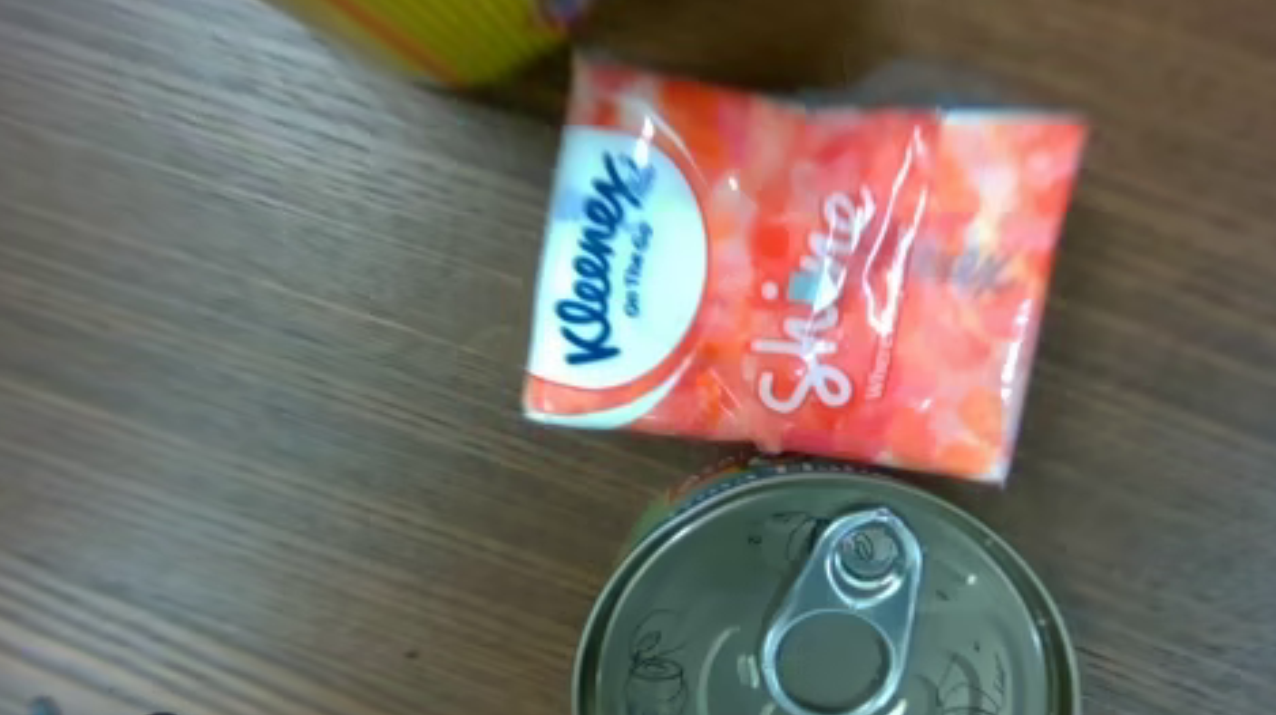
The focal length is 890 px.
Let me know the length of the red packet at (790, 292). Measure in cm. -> 7 centimetres.
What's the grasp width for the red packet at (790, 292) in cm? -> 5 centimetres.
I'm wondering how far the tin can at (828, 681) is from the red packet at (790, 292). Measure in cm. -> 6 centimetres.
